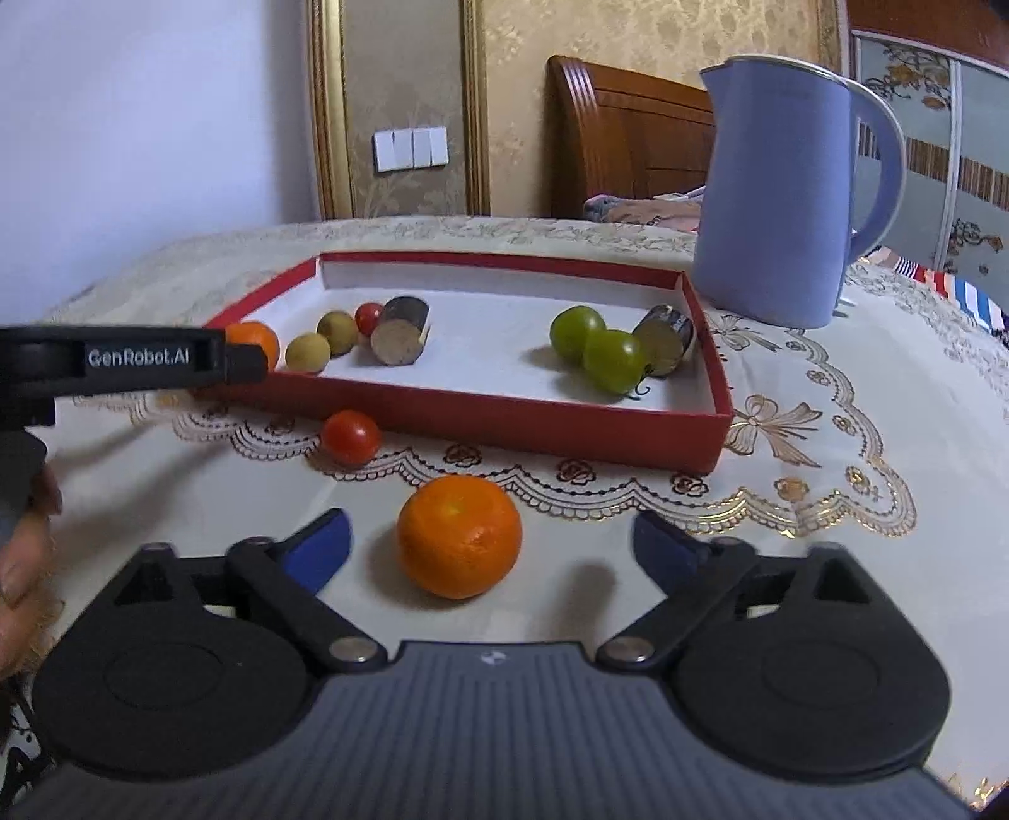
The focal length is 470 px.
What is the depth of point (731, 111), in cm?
30.8
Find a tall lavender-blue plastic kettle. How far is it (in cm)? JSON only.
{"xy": [775, 240], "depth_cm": 32.1}
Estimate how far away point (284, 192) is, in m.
0.933
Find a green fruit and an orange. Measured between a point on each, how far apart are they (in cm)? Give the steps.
Green fruit: at (572, 325), depth ≈ 27.0 cm
Orange: at (460, 525), depth ≈ 12.4 cm
Gap in the image plane ≈ 9.5 cm
Depth gap = 27.0 − 12.4 = 14.6 cm
Total distance = √(gap in the image plane² + depth gap²) = √(9.5² + 14.6²) = 17.4 cm
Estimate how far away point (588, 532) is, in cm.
18.0
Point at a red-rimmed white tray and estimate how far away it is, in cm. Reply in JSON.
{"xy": [489, 380], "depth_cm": 27.2}
